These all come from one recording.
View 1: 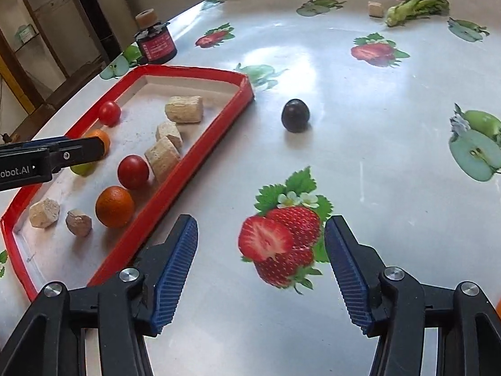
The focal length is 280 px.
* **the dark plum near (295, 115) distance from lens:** 24 centimetres
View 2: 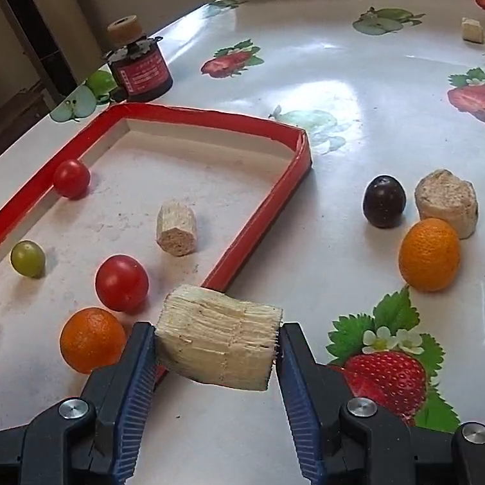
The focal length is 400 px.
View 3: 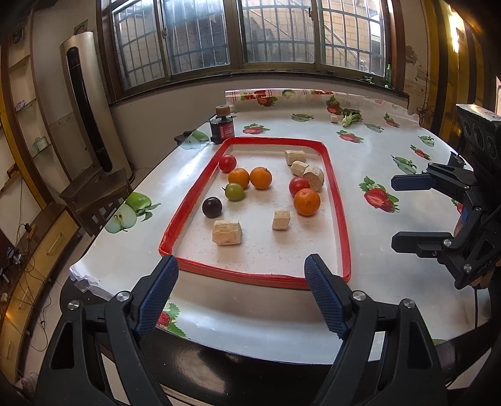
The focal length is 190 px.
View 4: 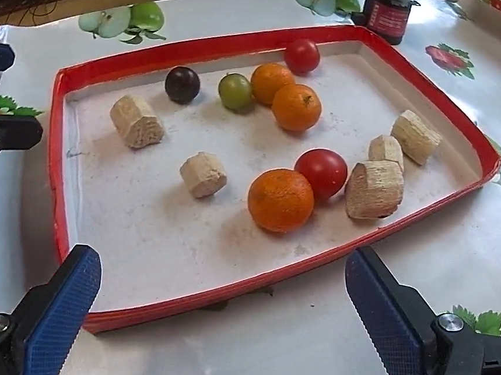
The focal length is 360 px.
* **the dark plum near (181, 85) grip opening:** 3 centimetres
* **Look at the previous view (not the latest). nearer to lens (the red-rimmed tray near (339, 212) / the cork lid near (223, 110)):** the red-rimmed tray
